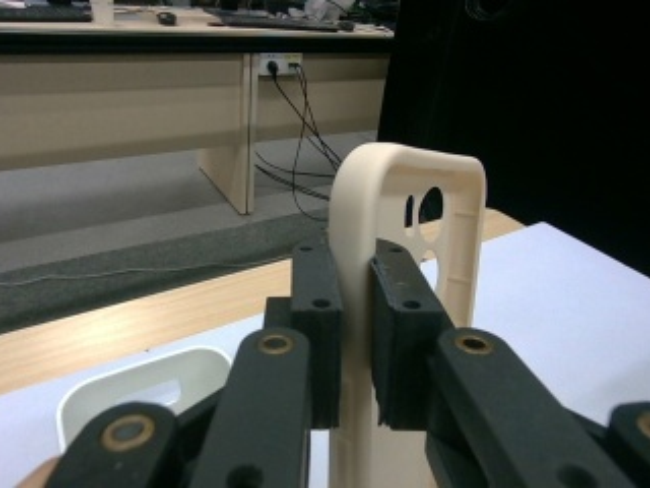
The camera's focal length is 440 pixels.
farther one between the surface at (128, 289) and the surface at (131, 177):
the surface at (131, 177)
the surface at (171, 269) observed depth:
1.6 m
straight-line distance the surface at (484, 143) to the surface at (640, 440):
1.5 m
